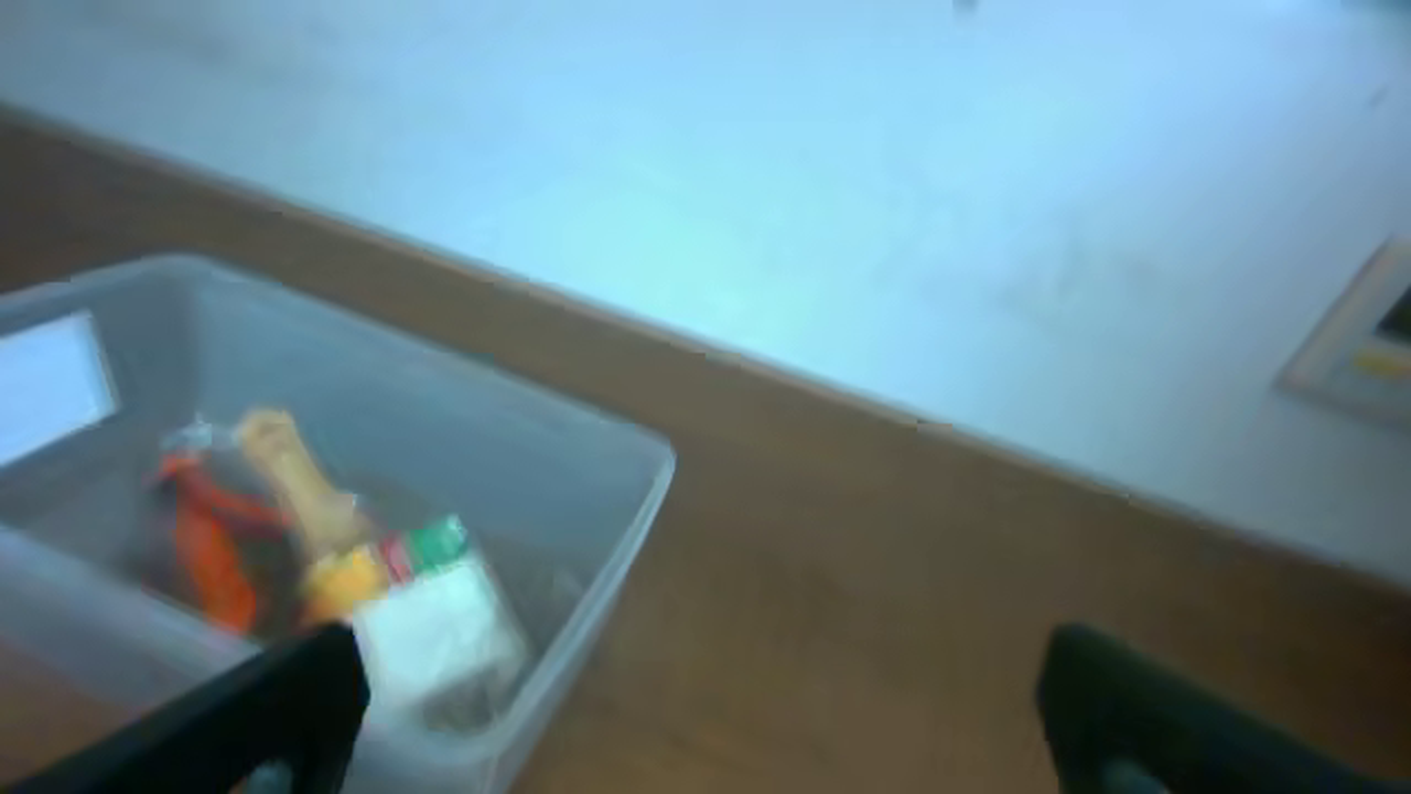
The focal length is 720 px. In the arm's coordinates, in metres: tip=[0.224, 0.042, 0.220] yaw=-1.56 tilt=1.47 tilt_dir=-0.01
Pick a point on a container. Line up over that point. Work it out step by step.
Container: pixel (578, 437)
Going straight down, the gripper lands: below the picture
Offset right in the picture ~ -0.031 m
Offset up in the picture ~ 0.238 m
Picture right, in the arm's axes = (cos(yaw), sin(yaw)) = (cos(-1.56), sin(-1.56)) = (0.011, -1.000)
Picture up, in the arm's axes = (-sin(yaw), cos(yaw)) = (1.000, 0.011)
Move = offset right * picture right + offset up * picture up = -0.031 * (0.011, -1.000) + 0.238 * (1.000, 0.011) = (0.238, 0.034) m
New position = tip + move = (0.224, 0.042) + (0.238, 0.034) = (0.462, 0.076) m
Length of the move = sqrt(0.238**2 + 0.034**2) = 0.240 m
Lined up to begin with (within 0.02 m)? 0.240 >= 0.02, so no
